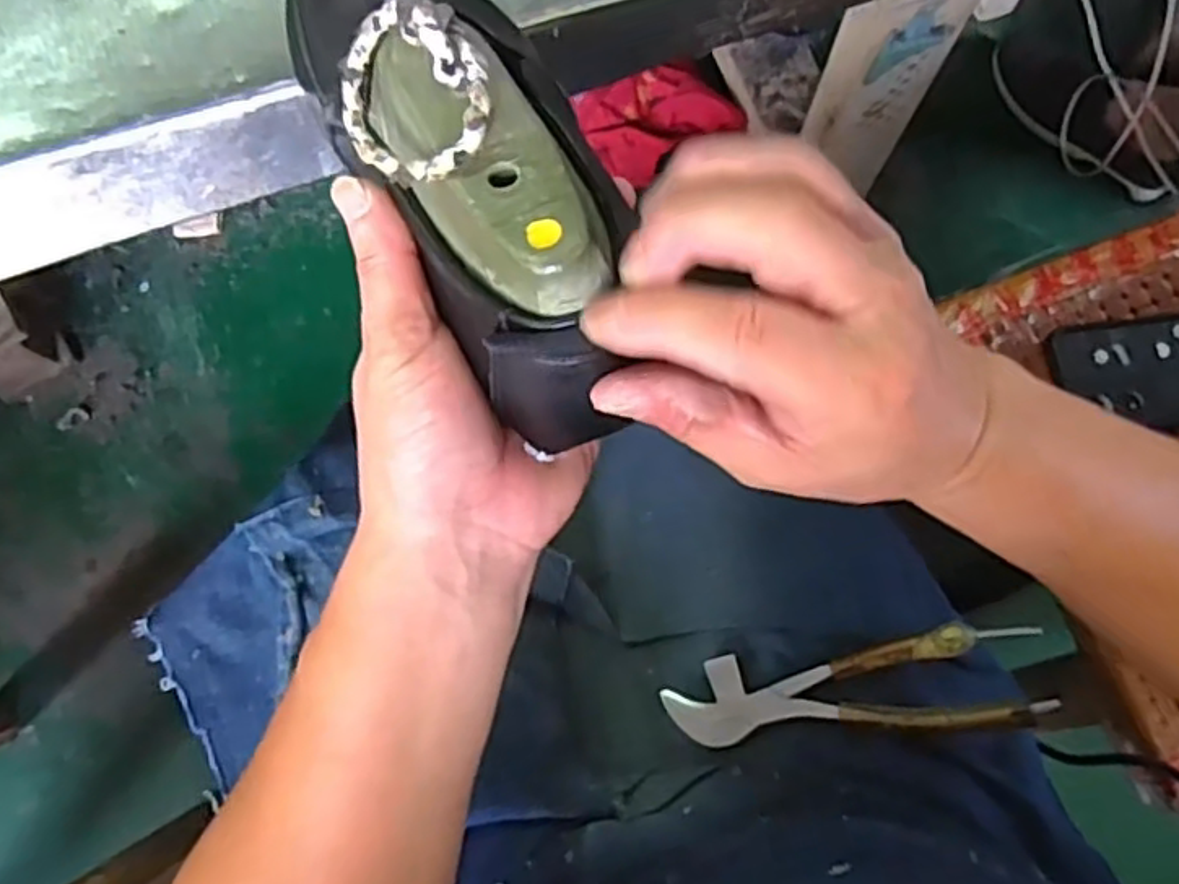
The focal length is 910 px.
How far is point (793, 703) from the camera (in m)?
0.48
